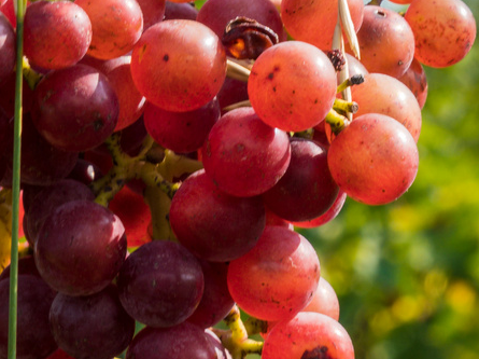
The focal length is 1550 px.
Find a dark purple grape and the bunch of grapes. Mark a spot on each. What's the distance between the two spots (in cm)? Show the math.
Dark purple grape: pixel (214, 220), depth ≈ 28.3 cm
Bunch of grapes: pixel (143, 265), depth ≈ 28.7 cm
Difference in the image plane ≈ 1.5 cm
Depth difference = 28.7 - 28.3 = 0.4 cm
Distance = sqrt(difference in the image plane^2 + depth difference^2) = sqrt(1.5^2 + 0.4^2) = 1.6 cm
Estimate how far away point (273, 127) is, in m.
0.278
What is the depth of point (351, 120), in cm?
28.8
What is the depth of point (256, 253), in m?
0.290
